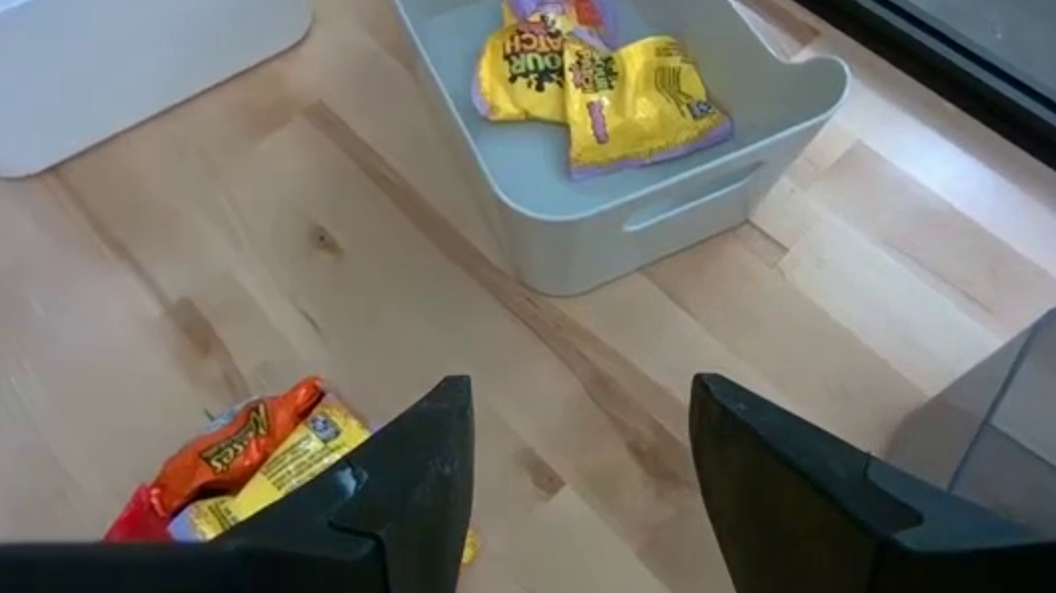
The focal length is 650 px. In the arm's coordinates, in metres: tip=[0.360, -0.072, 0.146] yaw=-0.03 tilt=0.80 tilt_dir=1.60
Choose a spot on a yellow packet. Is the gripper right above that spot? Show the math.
Yellow packet: pixel (645, 120)
Spot straight below the gripper: (590, 519)
Offset right in the image ~ 0.031 m
Offset up in the image ~ 0.170 m
Image right, in the arm's axes = (cos(yaw), sin(yaw)) = (cos(-0.03), sin(-0.03)) = (1.000, -0.030)
Image up, in the arm's axes = (-sin(yaw), cos(yaw)) = (0.030, 1.000)
Move = offset right * image right + offset up * image up = 0.031 * (1.000, -0.030) + 0.170 * (0.030, 1.000) = (0.036, 0.169) m
Goal = tip + move = (0.360, -0.072) + (0.036, 0.169) = (0.396, 0.097) m
Length of the move = sqrt(0.036**2 + 0.169**2) = 0.173 m
Lined up (within 0.02 m)? 0.173 >= 0.02, so no
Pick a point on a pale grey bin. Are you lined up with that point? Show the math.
Pale grey bin: pixel (583, 230)
Spot straight below the gripper: (590, 519)
Offset right in the image ~ 0.000 m
Offset up in the image ~ 0.084 m
Image right, in the arm's axes = (cos(yaw), sin(yaw)) = (cos(-0.03), sin(-0.03)) = (1.000, -0.030)
Image up, in the arm's axes = (-sin(yaw), cos(yaw)) = (0.030, 1.000)
Move = offset right * image right + offset up * image up = 0.000 * (1.000, -0.030) + 0.084 * (0.030, 1.000) = (0.003, 0.084) m
Goal = tip + move = (0.360, -0.072) + (0.003, 0.084) = (0.363, 0.012) m
Length of the move = sqrt(0.003**2 + 0.084**2) = 0.084 m
Lined up (within 0.02 m)? 0.084 >= 0.02, so no
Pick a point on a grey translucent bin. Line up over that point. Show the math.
Grey translucent bin: pixel (1035, 440)
Spot straight below the gripper: (590, 519)
Offset right in the image ~ 0.175 m
Offset up in the image ~ 0.027 m
Image right, in the arm's axes = (cos(yaw), sin(yaw)) = (cos(-0.03), sin(-0.03)) = (1.000, -0.030)
Image up, in the arm's axes = (-sin(yaw), cos(yaw)) = (0.030, 1.000)
Move = offset right * image right + offset up * image up = 0.175 * (1.000, -0.030) + 0.027 * (0.030, 1.000) = (0.176, 0.022) m
Goal = tip + move = (0.360, -0.072) + (0.176, 0.022) = (0.536, -0.050) m
Length of the move = sqrt(0.176**2 + 0.022**2) = 0.177 m
Lined up before the move (within 0.02 m)? 0.177 >= 0.02, so no
